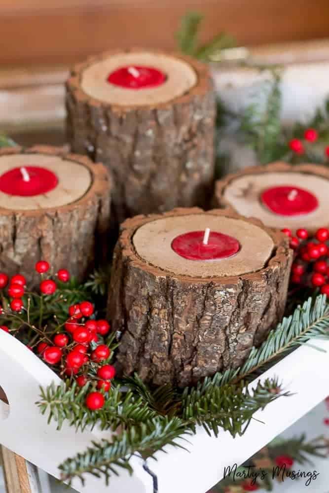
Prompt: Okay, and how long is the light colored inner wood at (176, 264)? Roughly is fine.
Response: 3 inches

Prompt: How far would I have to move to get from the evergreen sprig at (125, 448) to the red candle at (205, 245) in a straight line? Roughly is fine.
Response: 5 inches

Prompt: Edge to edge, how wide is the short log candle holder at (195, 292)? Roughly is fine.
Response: 4 inches

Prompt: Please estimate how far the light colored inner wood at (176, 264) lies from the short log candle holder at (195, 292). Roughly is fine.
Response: 1 inch

